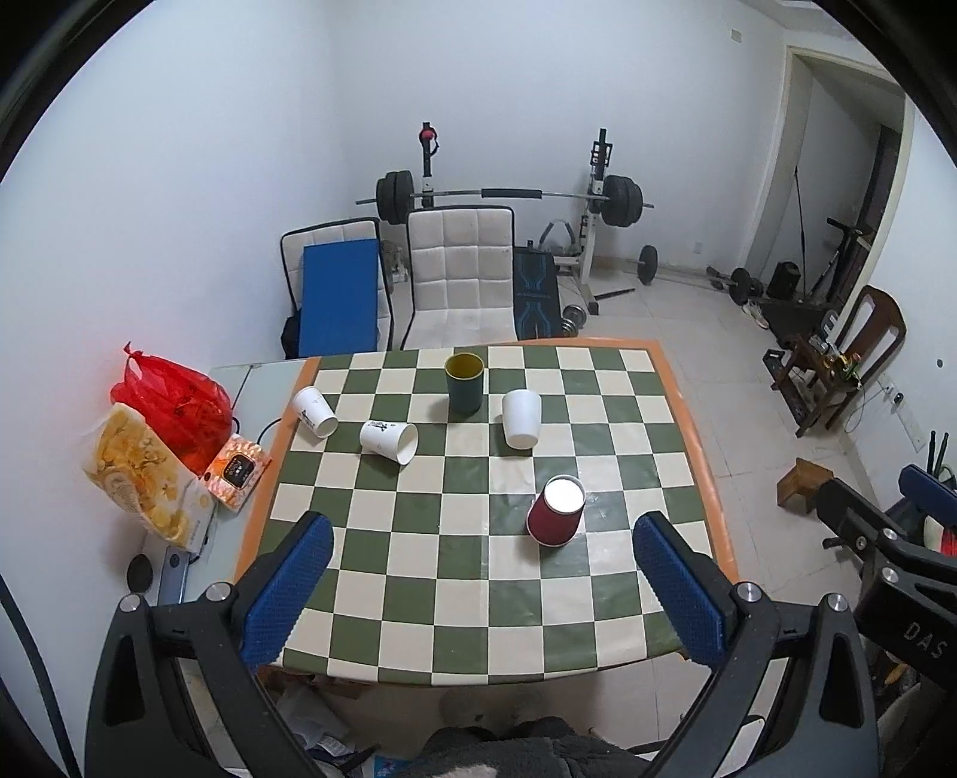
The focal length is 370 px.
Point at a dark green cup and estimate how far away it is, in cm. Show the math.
Pixel: (463, 368)
Edge pixels: (464, 352), (464, 415)
Span in pixels = 415 - 352 = 63 px
True span ≈ 11.9 cm
Depth = focal length × true span / span in pixels = 370 × 11.9 / 63 = 69.9 cm
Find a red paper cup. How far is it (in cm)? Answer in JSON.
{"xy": [553, 519], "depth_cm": 49.1}
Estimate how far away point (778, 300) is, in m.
2.304
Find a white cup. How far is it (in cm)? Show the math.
Pixel: (523, 403)
Edge pixels: (522, 389), (522, 449)
Span in pixels = 449 - 389 = 60 px
True span ≈ 10.7 cm
Depth = focal length × true span / span in pixels = 370 × 10.7 / 60 = 66.0 cm
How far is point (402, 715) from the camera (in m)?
0.827
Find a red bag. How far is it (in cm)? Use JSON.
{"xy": [184, 406], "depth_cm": 55.7}
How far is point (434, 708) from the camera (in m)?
0.849
